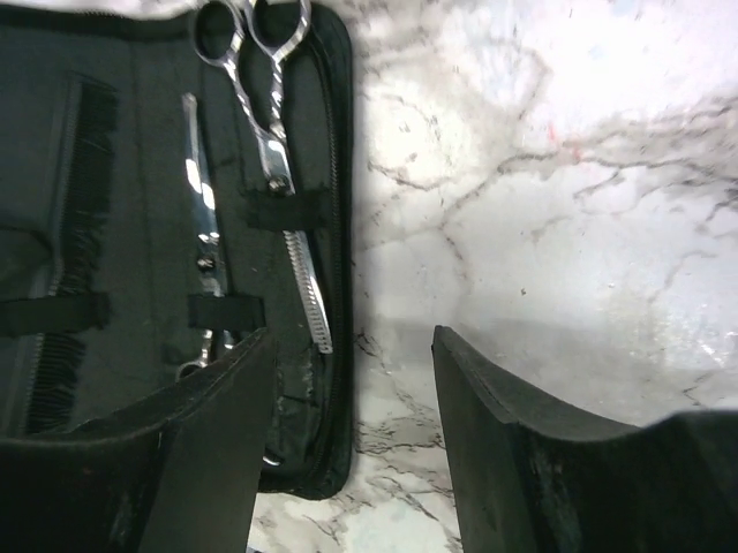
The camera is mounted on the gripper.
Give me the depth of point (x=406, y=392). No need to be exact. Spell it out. seven inches
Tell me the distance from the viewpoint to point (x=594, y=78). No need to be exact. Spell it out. six inches
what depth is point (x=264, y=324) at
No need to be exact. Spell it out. eight inches
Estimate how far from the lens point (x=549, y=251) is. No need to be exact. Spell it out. six inches
